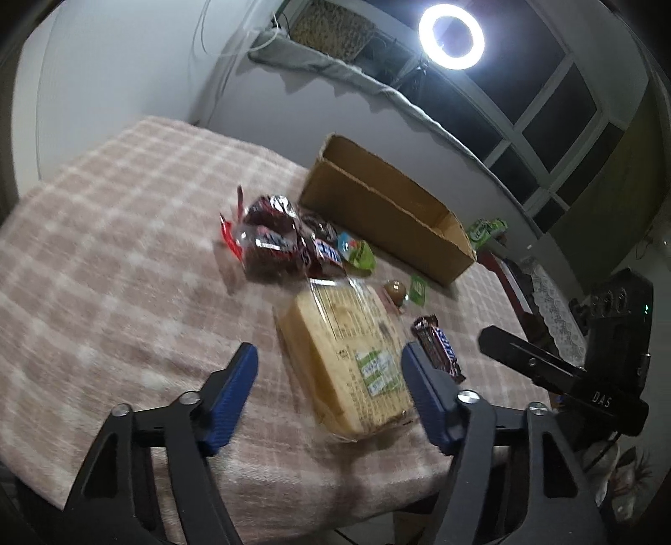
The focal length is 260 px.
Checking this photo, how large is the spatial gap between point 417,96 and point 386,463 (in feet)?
3.25

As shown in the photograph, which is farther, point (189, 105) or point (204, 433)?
point (189, 105)

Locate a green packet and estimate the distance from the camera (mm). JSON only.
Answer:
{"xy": [359, 252], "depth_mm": 268}

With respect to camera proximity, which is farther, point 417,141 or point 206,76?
point 417,141

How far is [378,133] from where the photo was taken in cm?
70.1

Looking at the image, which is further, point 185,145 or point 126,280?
point 185,145

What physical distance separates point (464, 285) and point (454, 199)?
62.4 cm

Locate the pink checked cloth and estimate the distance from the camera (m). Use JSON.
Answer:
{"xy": [126, 273], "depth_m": 0.138}

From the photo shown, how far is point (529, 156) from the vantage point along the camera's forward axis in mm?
1388

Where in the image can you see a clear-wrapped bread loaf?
(344,361)

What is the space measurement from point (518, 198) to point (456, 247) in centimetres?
211.3

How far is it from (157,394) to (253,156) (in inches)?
12.61

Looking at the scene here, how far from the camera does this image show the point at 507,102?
44.34 inches

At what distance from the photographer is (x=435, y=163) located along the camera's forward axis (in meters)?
0.78

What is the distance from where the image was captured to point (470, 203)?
899 mm

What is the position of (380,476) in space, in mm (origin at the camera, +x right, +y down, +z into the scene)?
(34, 136, 138)

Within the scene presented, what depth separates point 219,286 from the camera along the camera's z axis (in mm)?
174

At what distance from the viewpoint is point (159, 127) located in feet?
0.86

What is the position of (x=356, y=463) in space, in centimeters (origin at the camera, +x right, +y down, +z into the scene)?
(1.7, 12.2, 13.8)

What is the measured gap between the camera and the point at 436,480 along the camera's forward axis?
5.90 inches
